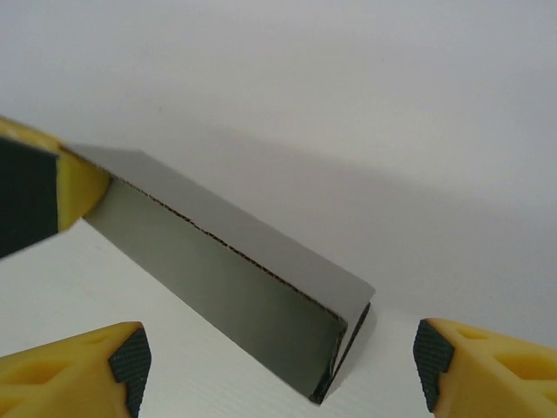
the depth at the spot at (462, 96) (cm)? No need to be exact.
27

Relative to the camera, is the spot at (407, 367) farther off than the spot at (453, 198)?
no

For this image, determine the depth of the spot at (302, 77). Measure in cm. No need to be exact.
31

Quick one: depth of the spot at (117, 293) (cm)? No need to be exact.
26

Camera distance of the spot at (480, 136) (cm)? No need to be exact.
25

